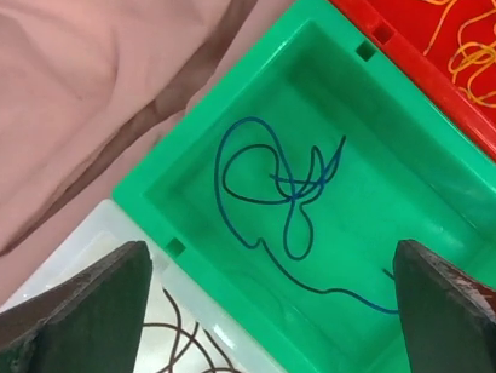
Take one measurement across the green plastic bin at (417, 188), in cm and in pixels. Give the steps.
Real span ≈ 11.8 cm
Opposite edges: (244, 327), (446, 119)
Apparent span = √((446 - 244)² + (327 - 119)²) = 290 px
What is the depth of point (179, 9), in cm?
26.9
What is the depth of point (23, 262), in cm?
26.5
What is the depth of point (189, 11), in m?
0.265
